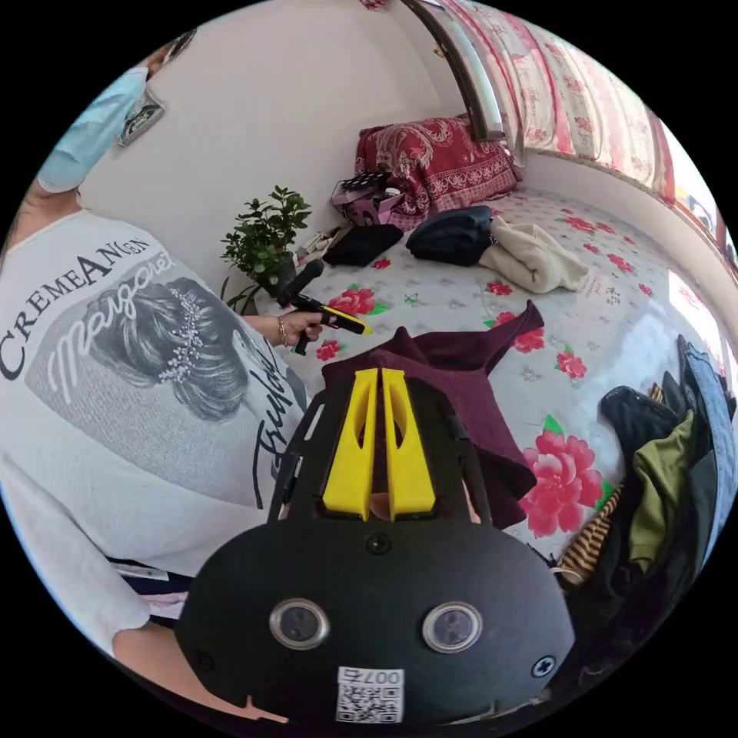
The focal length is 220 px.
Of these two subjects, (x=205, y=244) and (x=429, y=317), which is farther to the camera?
(x=205, y=244)

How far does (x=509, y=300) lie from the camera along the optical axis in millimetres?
531

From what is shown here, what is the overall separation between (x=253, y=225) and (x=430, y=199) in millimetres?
886

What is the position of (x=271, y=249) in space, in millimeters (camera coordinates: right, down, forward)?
(-355, -465, 662)

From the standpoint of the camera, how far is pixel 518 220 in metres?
0.775

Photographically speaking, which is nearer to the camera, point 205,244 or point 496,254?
point 496,254

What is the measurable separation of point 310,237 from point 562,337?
142.1cm

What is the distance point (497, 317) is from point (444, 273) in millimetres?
275

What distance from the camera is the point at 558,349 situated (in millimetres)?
405

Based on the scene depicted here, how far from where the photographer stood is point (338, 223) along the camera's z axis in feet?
3.960

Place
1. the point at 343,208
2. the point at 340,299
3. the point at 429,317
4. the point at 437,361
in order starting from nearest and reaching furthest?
the point at 437,361, the point at 429,317, the point at 340,299, the point at 343,208

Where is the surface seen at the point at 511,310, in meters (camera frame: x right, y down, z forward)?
(0.398, -0.185, 0.511)

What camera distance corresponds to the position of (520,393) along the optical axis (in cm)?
39.0

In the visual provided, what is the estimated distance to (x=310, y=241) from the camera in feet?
3.866

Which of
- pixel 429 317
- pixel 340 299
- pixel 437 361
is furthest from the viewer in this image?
pixel 340 299

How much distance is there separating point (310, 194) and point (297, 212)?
1.900 feet

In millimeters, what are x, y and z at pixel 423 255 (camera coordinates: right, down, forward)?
(211, -466, 739)

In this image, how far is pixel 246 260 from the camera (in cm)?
79.4

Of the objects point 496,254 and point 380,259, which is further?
point 380,259

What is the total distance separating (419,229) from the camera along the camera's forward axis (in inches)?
26.80

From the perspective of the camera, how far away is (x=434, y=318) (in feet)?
1.902

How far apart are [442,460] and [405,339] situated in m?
0.458

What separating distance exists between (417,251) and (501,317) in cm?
42.1
